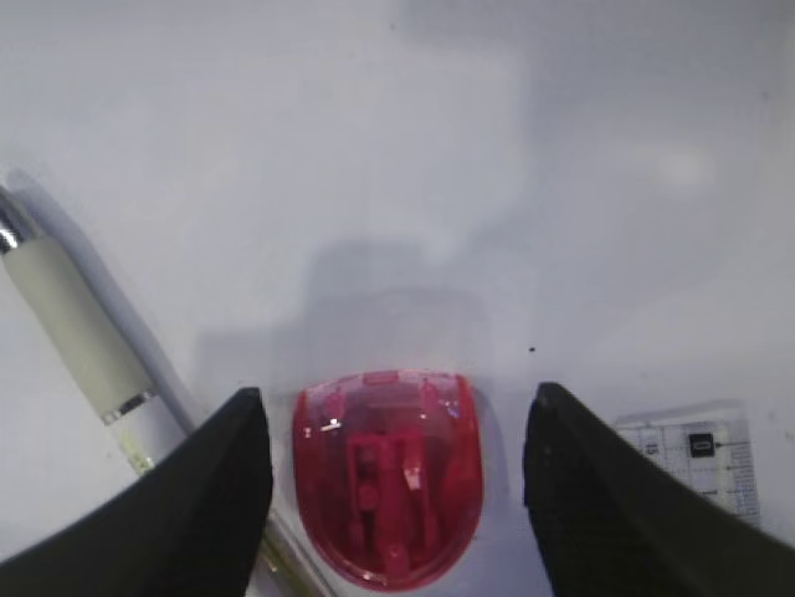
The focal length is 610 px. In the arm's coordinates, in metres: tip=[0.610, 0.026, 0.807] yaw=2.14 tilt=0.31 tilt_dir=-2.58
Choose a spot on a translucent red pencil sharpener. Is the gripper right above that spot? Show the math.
Translucent red pencil sharpener: pixel (385, 440)
Going straight down, the gripper lands at: (393, 401)
Error right in the image ≈ -0.001 m
Error up in the image ≈ -0.008 m
Image right, in the arm's axes = (cos(yaw), sin(yaw)) = (cos(2.14), sin(2.14)) = (-0.539, 0.842)
Image up, in the arm's axes = (-sin(yaw), cos(yaw)) = (-0.842, -0.539)
Move = error right × image right + error up × image up = -0.001 × (-0.539, 0.842) + (-0.008) × (-0.842, -0.539) = (0.007, 0.003) m
New position = tip + move = (0.610, 0.026) + (0.007, 0.003) = (0.617, 0.029) m
Distance to move = √(0.007² + 0.003²) = 0.008 m
Lined up (within 0.02 m)? 0.008 < 0.02, so yes
